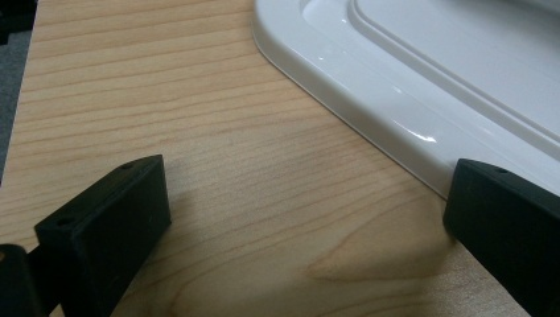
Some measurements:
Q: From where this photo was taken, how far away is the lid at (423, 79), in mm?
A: 127 millimetres, roughly.
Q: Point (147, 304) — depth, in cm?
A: 8.8 centimetres.
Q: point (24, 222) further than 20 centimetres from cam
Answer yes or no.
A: No.
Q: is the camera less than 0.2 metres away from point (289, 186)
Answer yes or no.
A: Yes.
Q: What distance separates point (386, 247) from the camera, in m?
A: 0.097 metres.
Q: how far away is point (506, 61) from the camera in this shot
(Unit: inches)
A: The camera is 5.1 inches from point (506, 61).
